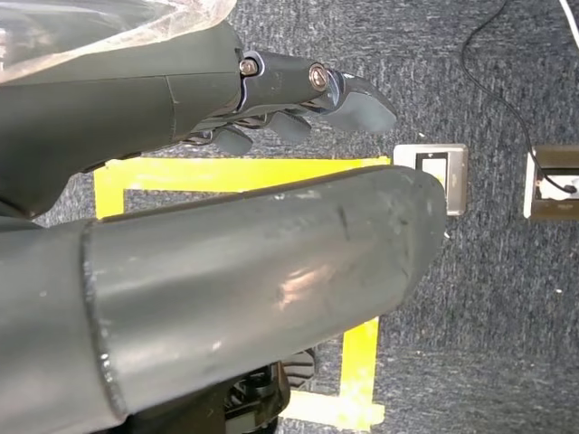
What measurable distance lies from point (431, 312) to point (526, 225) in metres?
0.218

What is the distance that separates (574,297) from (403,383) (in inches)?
13.07

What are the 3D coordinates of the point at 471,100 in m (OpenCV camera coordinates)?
(0.298, -0.190, 0.632)

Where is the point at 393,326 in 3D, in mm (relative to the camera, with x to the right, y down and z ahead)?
(190, 200, 704)

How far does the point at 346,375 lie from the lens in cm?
73.1

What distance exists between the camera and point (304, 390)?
74.9 cm

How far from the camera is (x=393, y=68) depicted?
645 millimetres

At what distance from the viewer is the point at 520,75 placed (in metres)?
0.616

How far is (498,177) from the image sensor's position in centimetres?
64.0

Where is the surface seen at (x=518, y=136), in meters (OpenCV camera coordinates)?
(0.374, -0.131, 0.628)

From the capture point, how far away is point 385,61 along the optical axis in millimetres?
646

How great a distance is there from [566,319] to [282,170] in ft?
1.818

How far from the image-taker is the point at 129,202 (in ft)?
2.451

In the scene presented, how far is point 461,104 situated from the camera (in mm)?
635

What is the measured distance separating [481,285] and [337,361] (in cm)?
29.4

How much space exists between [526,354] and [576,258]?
0.188 m

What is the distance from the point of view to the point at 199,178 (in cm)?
71.9

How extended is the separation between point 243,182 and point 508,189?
17.82 inches
